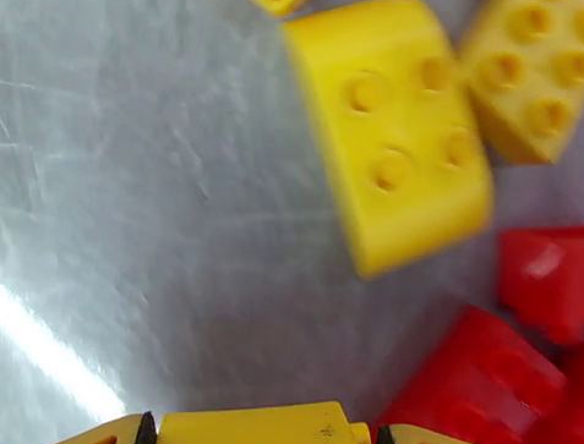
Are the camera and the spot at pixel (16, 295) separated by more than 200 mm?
no
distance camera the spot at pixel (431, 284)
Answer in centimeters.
12.8 cm
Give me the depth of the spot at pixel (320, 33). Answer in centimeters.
10.4 cm
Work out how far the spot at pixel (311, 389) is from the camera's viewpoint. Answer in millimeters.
127 mm
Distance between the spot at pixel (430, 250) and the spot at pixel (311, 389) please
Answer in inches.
1.8 in
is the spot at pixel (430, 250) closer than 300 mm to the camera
yes
